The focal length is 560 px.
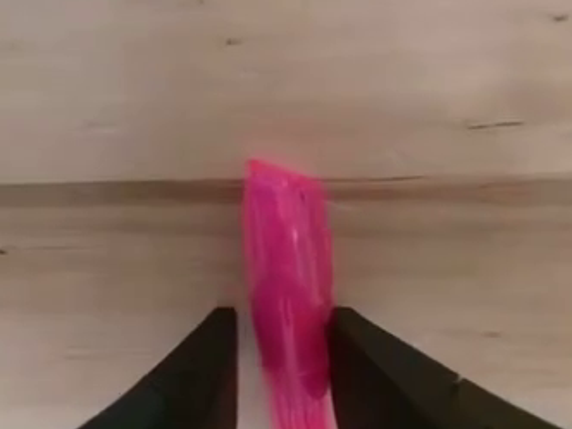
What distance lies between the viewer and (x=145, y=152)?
96 mm

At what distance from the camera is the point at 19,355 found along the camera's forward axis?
104 mm

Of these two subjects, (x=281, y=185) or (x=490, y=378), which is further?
(x=490, y=378)

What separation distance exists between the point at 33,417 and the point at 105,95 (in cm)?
6.7

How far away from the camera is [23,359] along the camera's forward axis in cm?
10.4

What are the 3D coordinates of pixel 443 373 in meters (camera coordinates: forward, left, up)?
(0.078, -0.021, -0.022)

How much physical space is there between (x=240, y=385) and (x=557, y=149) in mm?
72

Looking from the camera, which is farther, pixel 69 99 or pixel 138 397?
pixel 69 99

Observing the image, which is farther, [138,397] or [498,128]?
[498,128]

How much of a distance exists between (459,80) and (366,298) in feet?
0.140

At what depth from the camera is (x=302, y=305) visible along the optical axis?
0.321 ft

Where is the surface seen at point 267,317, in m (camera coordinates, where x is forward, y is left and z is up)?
(0.099, 0.003, -0.018)

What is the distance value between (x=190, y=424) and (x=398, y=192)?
59 millimetres

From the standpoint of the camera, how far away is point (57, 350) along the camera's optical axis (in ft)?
0.343

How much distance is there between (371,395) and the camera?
3.15 inches

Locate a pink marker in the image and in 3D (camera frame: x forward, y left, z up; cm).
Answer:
[286,236], at (9.4, 0.0, -0.4)

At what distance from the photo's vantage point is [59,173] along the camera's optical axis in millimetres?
95

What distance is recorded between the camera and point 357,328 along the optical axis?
0.094 meters
